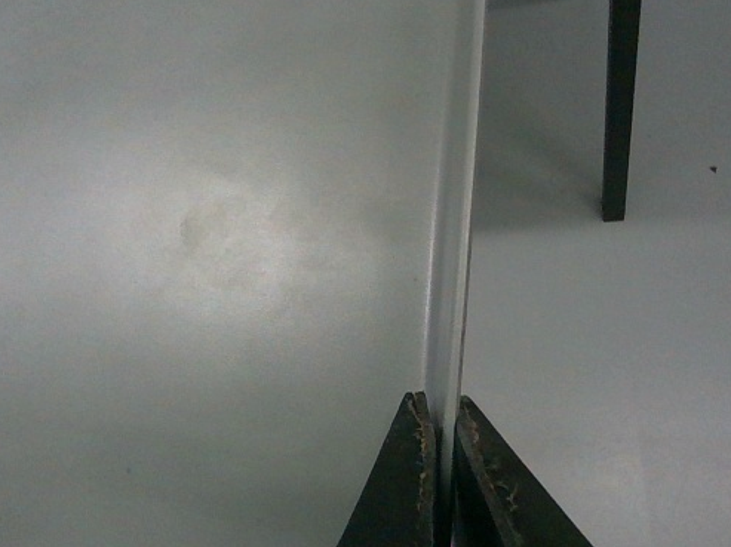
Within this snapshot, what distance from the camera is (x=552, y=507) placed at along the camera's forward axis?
71 millimetres

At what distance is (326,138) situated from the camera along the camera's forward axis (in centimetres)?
12.6

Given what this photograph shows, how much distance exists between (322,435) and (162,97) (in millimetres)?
89

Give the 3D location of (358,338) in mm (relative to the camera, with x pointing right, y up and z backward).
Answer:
(-1, -12, -112)

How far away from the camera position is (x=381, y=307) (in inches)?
4.41

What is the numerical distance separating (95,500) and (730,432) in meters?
0.96

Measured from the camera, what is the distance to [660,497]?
84.9cm

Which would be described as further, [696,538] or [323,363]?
[696,538]

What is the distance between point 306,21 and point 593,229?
3.271 feet

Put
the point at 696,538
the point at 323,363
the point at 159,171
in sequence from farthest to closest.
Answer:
1. the point at 696,538
2. the point at 159,171
3. the point at 323,363

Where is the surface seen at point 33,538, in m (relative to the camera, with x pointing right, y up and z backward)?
(-0.068, -0.055, -0.123)

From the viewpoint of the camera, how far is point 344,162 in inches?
4.85

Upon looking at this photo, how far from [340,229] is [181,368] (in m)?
0.04

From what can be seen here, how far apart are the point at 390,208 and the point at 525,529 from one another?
6.6 cm

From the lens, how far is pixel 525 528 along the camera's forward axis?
6.8cm

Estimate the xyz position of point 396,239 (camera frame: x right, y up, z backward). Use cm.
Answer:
(0.6, 0.7, -11.5)

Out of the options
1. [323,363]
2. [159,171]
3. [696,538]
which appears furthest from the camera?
[696,538]

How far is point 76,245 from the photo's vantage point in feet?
0.46

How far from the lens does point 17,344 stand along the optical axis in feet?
0.45

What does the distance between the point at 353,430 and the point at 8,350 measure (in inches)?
3.38

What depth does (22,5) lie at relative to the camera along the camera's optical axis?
0.554 feet

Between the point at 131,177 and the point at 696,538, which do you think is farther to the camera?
the point at 696,538

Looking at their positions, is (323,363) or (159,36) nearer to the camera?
(323,363)
